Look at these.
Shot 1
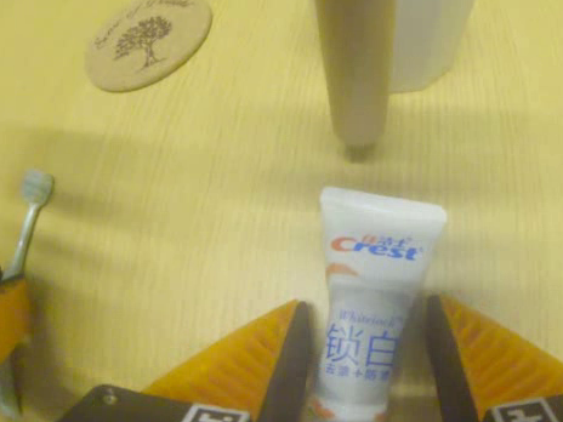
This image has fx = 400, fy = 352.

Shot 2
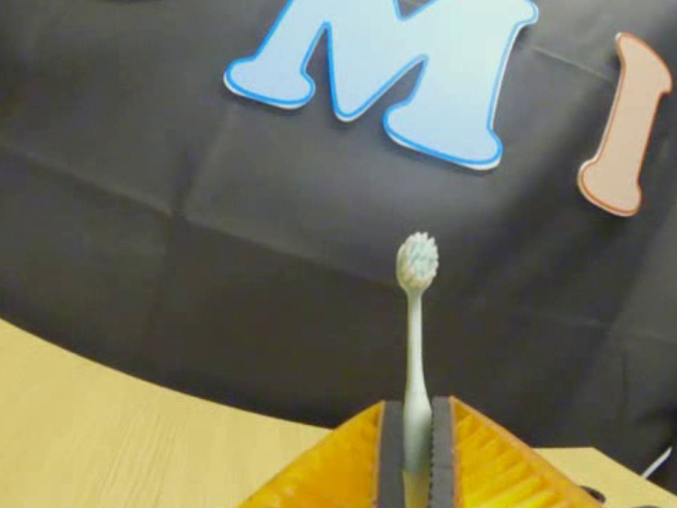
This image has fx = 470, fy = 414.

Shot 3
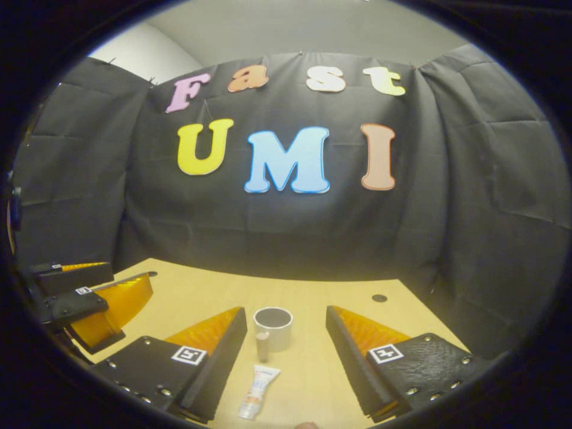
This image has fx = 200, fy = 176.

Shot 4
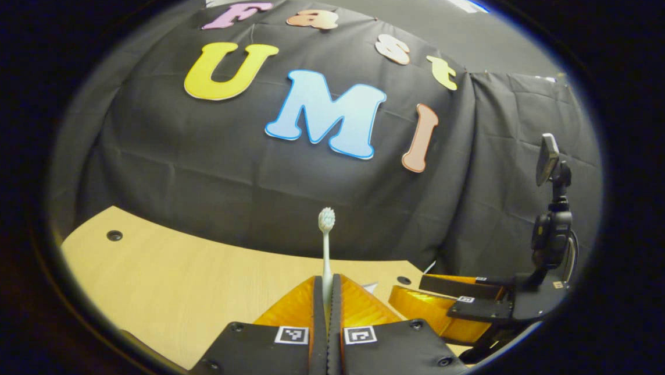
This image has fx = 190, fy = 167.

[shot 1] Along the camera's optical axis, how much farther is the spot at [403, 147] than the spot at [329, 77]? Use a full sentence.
The extra depth of the spot at [403, 147] over the spot at [329, 77] is 0.051 m.

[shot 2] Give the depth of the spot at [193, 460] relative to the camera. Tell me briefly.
The camera depth at the spot at [193, 460] is 0.367 m.

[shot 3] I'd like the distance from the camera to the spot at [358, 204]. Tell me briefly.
The spot at [358, 204] is at a depth of 0.705 m.

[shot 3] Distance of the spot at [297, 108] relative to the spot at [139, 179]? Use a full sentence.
The distance separating the spot at [139, 179] and the spot at [297, 108] is roughly 0.958 m.

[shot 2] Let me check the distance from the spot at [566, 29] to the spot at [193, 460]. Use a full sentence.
The spot at [193, 460] lies at a distance from the spot at [566, 29] of about 0.890 m.

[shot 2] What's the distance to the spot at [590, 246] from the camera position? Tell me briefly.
The camera depth at the spot at [590, 246] is 0.665 m.

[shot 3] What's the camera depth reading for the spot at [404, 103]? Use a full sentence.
The picture puts the spot at [404, 103] at a depth of 0.632 m.

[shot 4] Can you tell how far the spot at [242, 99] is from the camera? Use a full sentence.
Measured from the camera, the spot at [242, 99] is 0.551 m away.

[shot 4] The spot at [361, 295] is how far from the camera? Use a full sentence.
The spot at [361, 295] lies at roughly 0.094 m from the camera.

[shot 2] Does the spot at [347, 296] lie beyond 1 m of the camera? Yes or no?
no

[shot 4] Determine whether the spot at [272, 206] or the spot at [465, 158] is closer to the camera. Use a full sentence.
The nearer to the camera, of the spot at [272, 206] and the spot at [465, 158], is the spot at [272, 206].

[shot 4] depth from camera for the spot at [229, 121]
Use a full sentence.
From where the picture was taken, the spot at [229, 121] is about 0.551 m away.

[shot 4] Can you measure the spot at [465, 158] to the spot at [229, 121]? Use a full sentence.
The straight-line distance between the spot at [465, 158] and the spot at [229, 121] is 1.048 m.

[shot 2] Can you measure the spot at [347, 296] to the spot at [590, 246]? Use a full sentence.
Measured point to point, the spot at [347, 296] and the spot at [590, 246] are 0.404 m apart.

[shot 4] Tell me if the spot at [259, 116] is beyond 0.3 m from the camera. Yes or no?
yes

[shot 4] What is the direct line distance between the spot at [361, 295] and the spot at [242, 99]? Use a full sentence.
Measured in 3D, the distance from the spot at [361, 295] to the spot at [242, 99] is 0.723 m.

